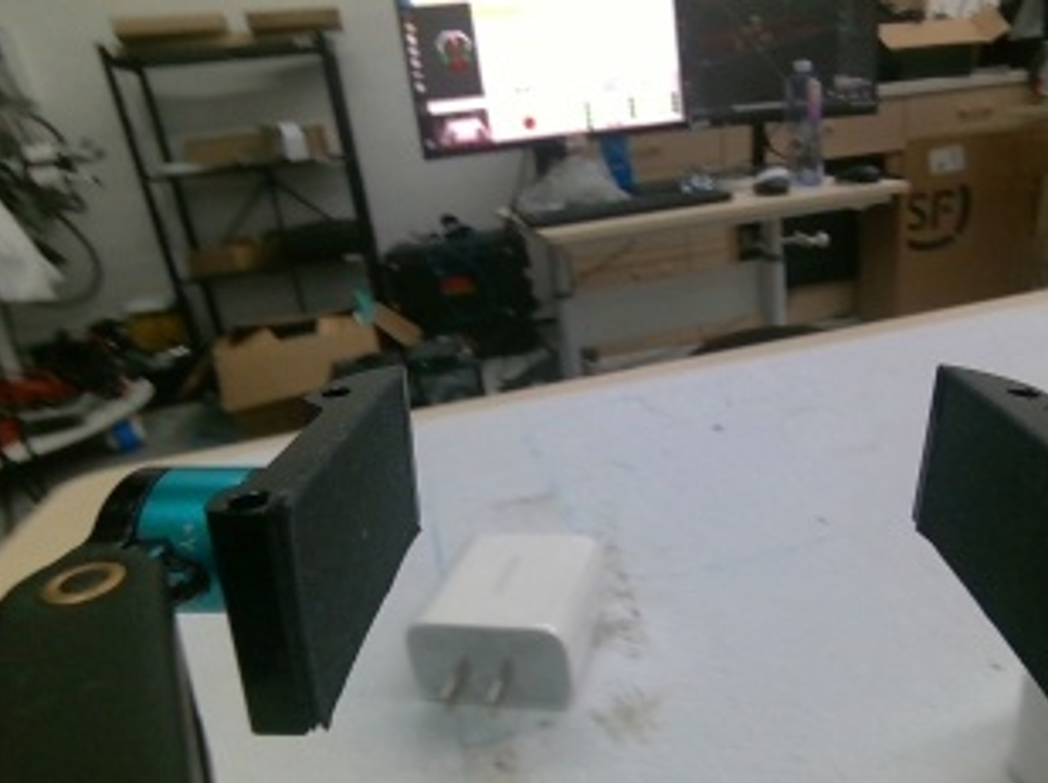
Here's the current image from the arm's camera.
How wide is the charger, so I know how far to open the claw?
Answer: 5.2 cm
From this vantage point, how far off is the charger?
Answer: 19.9 cm
